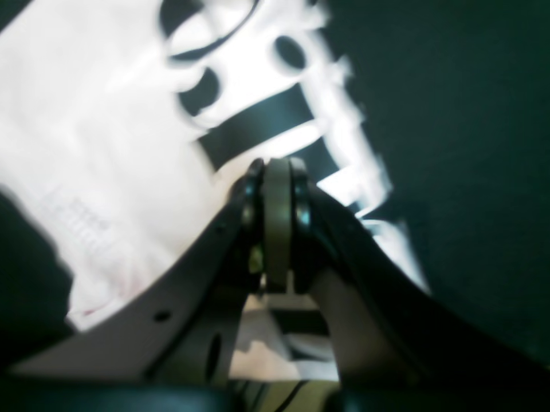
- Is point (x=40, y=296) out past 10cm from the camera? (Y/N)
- Y.
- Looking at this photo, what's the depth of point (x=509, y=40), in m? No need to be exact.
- 0.13m.
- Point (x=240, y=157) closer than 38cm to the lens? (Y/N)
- Y.
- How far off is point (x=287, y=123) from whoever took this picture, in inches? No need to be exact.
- 7in.
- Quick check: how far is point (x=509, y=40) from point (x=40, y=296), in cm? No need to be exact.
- 37cm.
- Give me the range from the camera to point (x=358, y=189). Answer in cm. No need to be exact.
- 16cm.
